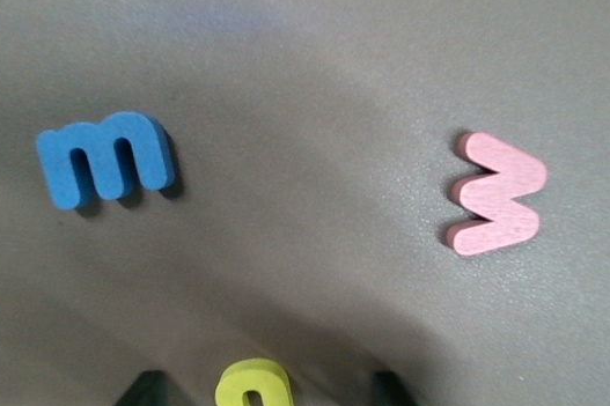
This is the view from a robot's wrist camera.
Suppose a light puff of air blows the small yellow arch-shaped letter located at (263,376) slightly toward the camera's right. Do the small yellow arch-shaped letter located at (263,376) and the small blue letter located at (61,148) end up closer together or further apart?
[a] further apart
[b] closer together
[a]
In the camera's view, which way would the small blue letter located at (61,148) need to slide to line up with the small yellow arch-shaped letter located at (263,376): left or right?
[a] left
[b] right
[b]
